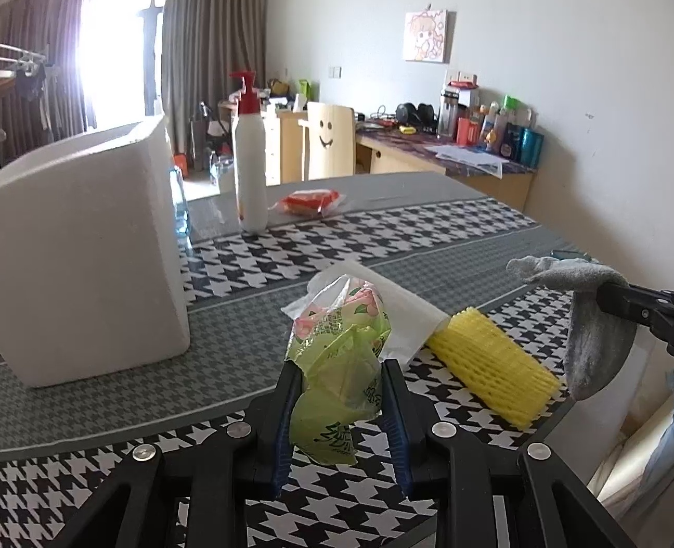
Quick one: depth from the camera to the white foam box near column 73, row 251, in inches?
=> About 5.5 inches.
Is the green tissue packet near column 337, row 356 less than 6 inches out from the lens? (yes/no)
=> Yes.
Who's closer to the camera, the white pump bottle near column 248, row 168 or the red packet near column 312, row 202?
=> The white pump bottle.
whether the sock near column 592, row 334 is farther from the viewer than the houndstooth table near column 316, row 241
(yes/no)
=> No.
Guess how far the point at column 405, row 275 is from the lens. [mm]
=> About 330 millimeters.
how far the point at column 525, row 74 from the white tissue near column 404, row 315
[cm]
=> About 128.0 centimeters.
